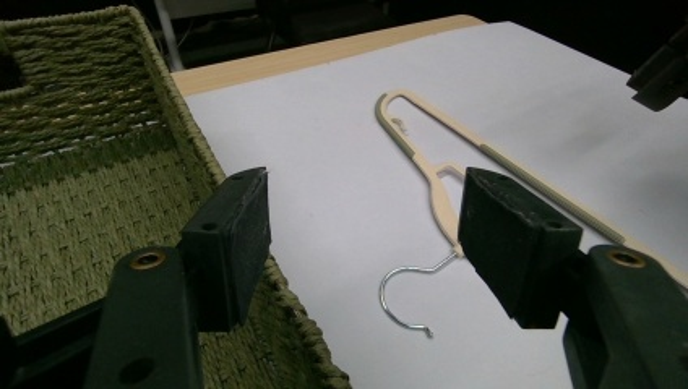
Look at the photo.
camera-to-basket at <80, 187> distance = 30 centimeters
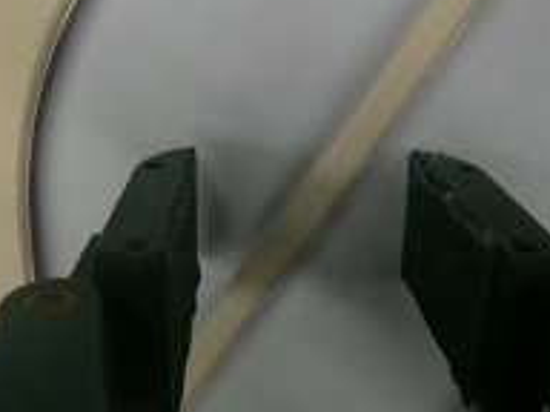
camera-to-pixel <136, 324> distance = 7 centimeters
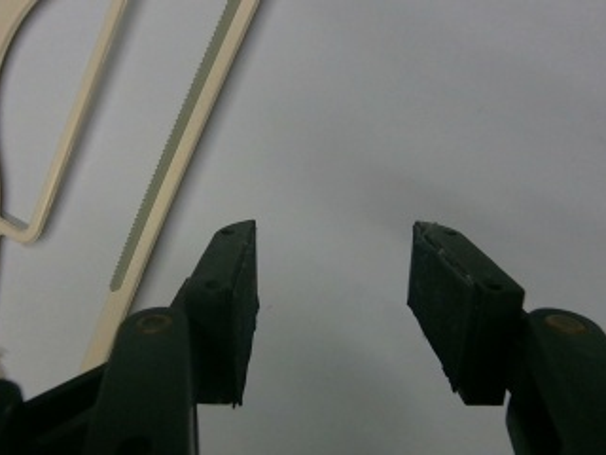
camera-to-pixel <319, 29> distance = 18 centimeters
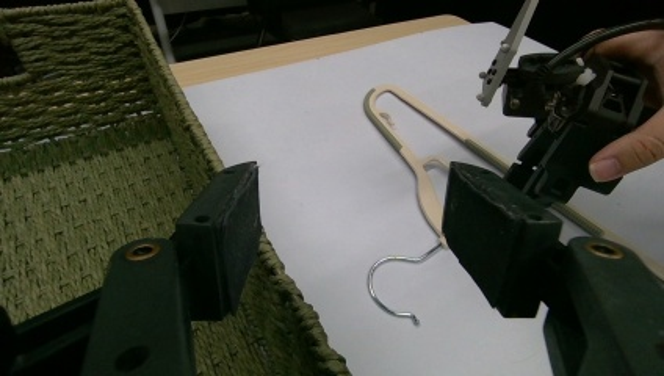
camera-to-pixel <160, 251> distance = 7 centimeters
